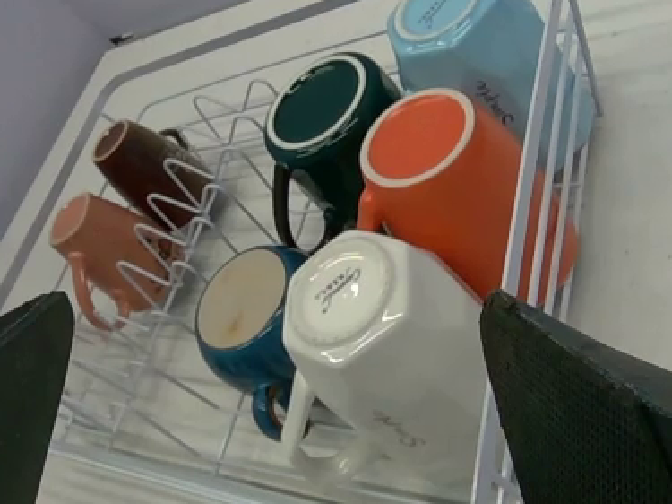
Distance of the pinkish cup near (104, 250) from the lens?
50.2cm.
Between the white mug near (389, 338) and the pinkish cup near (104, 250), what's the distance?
30.8cm.
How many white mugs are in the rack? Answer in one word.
One
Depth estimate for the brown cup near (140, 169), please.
52.9cm.
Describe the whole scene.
Several mugs in different colours, including white, orange, dark green, blue, light blue, pinkish and dark brown, rest with their bases facing up in a white wire rack. The rack stands on a pale surface, and dark gripper fingers show at the left and right edges of the view.
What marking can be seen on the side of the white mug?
The word "Simple" is written on its side in dark script.
